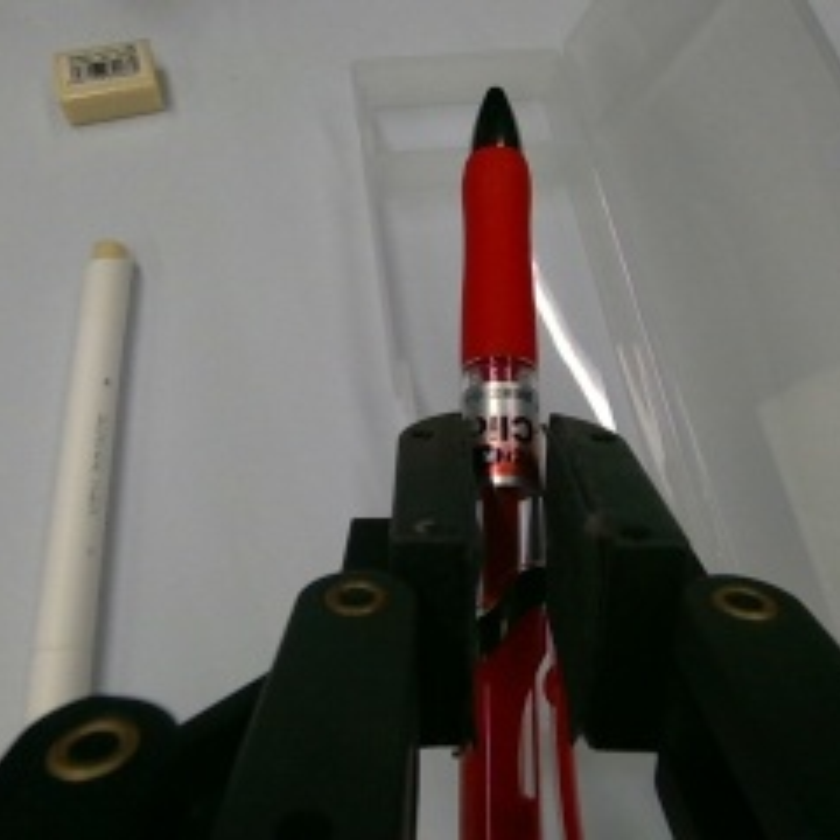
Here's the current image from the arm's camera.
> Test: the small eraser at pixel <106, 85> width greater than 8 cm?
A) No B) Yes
A) No
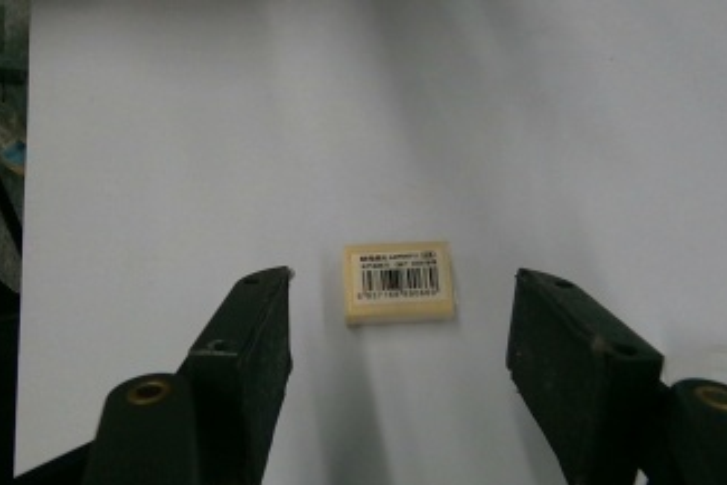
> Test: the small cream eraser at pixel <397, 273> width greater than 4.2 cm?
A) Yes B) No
B) No
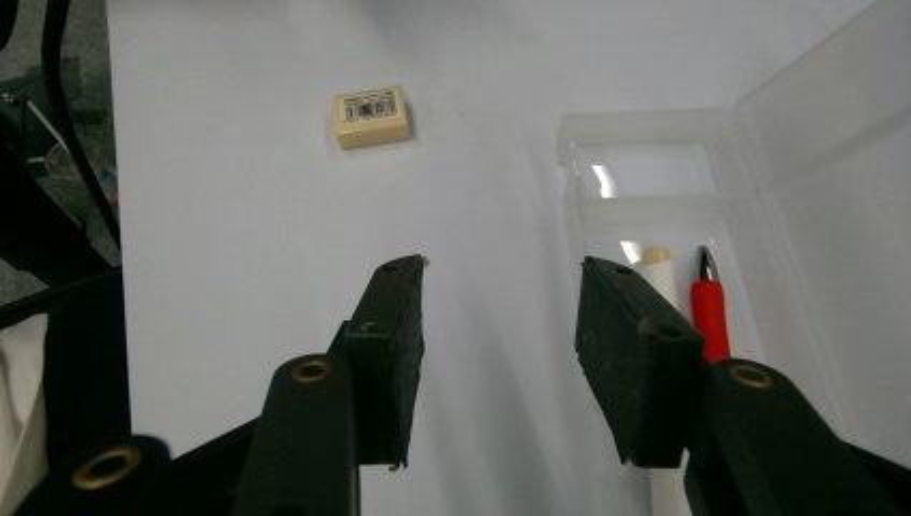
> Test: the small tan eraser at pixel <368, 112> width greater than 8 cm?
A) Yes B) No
B) No
